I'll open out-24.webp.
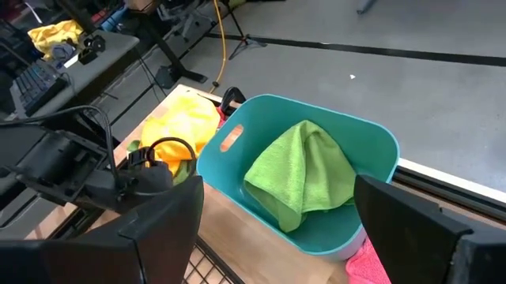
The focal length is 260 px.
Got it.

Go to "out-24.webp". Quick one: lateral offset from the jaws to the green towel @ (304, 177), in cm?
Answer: right 5.7 cm
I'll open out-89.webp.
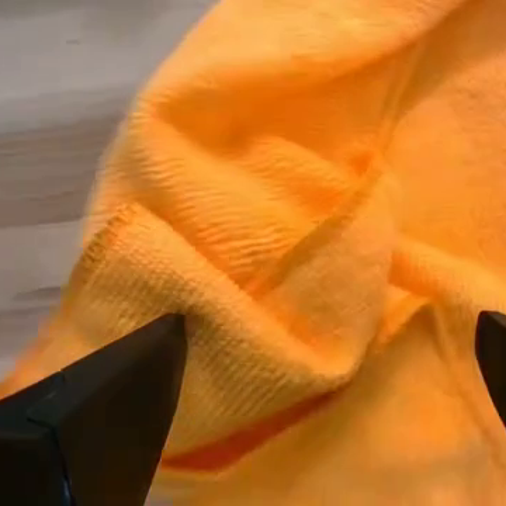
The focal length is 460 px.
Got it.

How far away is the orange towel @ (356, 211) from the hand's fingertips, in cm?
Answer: approx. 3.5 cm
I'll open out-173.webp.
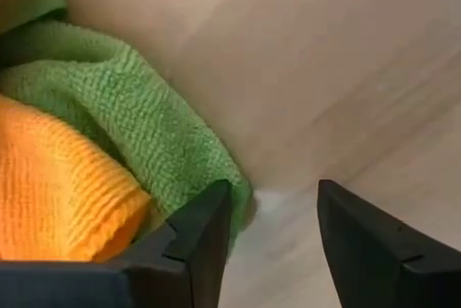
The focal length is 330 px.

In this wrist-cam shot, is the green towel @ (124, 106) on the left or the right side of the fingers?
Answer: left
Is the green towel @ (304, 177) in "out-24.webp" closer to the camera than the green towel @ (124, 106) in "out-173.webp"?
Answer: no
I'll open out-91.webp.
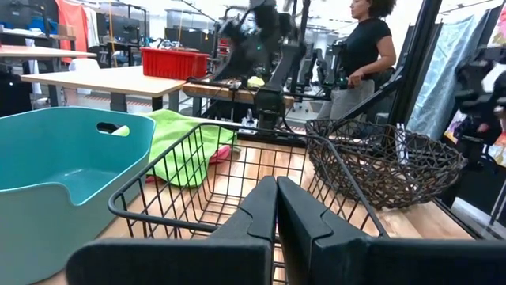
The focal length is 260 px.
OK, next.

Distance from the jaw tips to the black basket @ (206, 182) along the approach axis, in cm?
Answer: approx. 34.1 cm
